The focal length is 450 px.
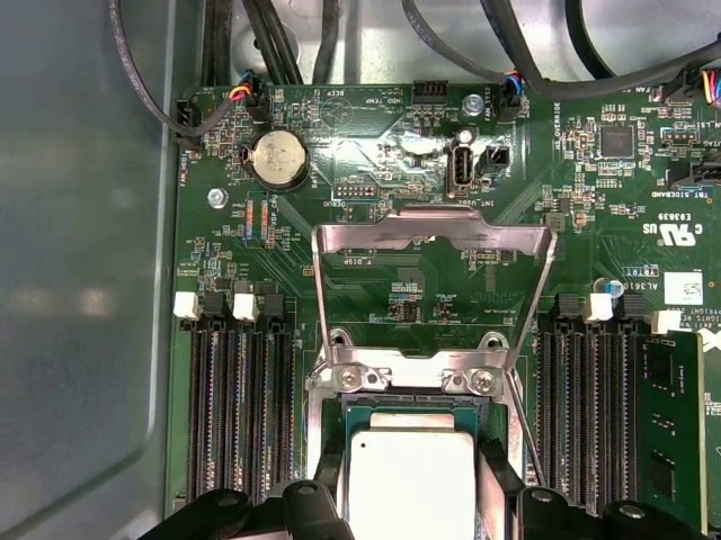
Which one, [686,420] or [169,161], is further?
[169,161]

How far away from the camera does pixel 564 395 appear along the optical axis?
6.05 inches

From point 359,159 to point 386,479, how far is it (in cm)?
11.2

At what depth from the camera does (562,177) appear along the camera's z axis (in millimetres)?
161

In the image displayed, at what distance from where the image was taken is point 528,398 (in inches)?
6.15

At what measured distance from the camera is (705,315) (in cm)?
15.5

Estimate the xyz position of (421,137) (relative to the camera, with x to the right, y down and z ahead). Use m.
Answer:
(0.023, -0.052, 0.165)

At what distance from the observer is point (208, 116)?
170 mm

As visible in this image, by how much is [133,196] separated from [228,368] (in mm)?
67

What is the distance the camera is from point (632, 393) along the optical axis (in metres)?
0.15

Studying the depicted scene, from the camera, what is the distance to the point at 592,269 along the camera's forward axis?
15.9cm

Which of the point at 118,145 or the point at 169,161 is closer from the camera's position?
the point at 118,145

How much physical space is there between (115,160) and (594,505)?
19.2cm

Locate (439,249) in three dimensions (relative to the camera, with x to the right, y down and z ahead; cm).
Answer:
(2.9, -1.1, 16.2)

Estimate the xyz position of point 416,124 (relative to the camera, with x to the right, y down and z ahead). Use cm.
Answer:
(2.1, -5.7, 16.5)

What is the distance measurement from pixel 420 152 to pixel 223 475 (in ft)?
0.45

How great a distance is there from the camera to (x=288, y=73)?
0.594ft

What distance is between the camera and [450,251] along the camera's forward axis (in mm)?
160

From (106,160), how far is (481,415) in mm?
144

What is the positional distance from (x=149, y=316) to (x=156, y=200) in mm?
41
